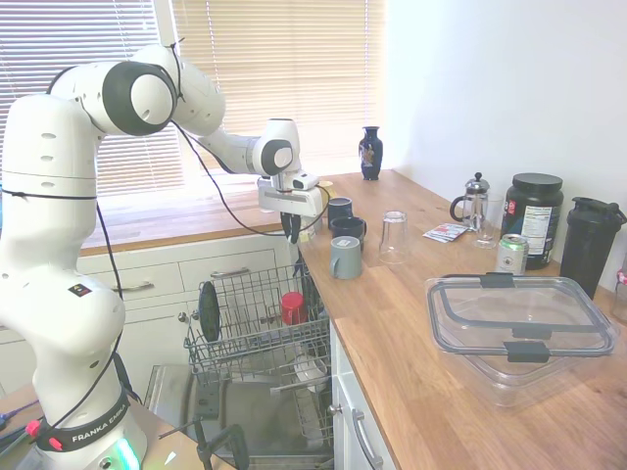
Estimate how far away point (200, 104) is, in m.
0.691
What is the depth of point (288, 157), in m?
0.944
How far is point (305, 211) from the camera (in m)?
1.035
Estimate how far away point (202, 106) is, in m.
0.700
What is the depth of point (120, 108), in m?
0.528
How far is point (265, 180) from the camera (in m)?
1.087
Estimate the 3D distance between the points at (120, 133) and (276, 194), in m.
0.519
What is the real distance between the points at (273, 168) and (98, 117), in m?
0.417
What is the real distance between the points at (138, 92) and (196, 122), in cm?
18.6
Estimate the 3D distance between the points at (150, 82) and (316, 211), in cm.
55.4
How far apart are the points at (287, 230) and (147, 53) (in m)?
0.593
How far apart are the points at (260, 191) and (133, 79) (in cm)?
58.3
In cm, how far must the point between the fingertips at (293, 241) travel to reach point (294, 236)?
2.9
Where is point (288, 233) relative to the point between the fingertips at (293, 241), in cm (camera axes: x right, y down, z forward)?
-1.3, -2.3, -1.6
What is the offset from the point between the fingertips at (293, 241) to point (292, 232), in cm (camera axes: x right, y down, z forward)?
-0.1, -2.6, -2.6
